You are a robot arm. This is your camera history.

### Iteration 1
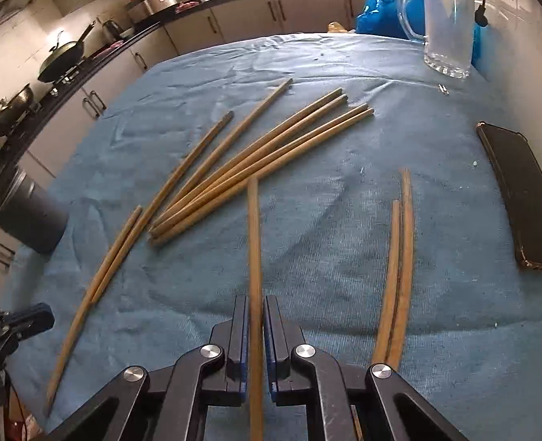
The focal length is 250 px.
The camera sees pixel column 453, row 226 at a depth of one hundred forty-five millimetres.

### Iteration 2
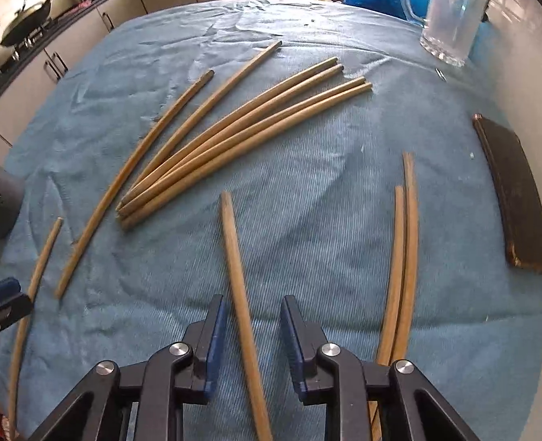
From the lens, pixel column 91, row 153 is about one hundred eighty-two millimetres away.
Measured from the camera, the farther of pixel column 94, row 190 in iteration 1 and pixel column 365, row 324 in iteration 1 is pixel column 94, row 190 in iteration 1.
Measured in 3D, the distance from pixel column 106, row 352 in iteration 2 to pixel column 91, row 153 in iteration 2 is one hundred seventy-six millimetres.
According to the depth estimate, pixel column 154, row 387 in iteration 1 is fifty-seven millimetres from the camera.
